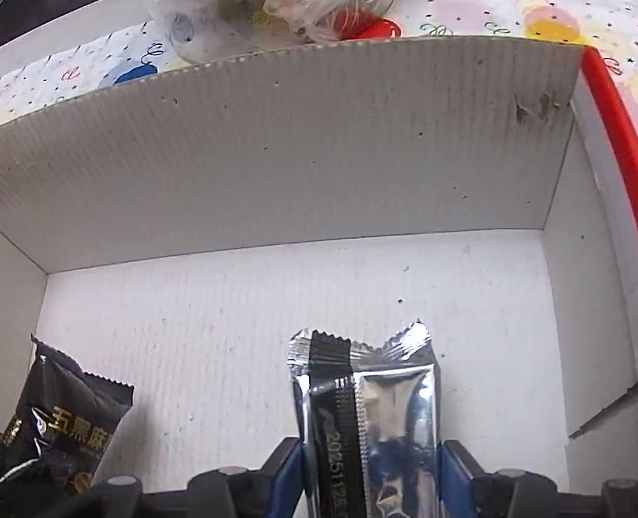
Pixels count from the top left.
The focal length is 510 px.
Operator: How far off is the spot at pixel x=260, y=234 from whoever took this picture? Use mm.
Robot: 238 millimeters
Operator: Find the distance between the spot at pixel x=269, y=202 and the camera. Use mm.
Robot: 220 millimeters
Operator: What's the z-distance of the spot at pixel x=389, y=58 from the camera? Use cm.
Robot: 15.6 centimeters
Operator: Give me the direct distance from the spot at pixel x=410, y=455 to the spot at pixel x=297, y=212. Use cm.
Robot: 12.6 centimeters
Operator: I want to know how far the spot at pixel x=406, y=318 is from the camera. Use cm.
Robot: 21.4 centimeters
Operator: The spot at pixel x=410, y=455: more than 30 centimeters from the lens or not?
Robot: no
